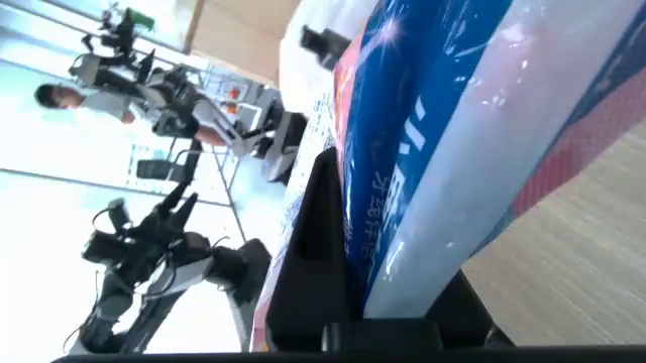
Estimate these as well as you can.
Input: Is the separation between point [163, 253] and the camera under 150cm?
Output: Yes
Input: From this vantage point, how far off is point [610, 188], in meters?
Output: 0.275m
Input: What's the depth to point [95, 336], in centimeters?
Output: 61.4cm
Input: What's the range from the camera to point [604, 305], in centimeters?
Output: 26.2cm
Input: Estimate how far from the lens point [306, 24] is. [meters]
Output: 0.567m
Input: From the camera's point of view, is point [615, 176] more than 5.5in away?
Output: Yes
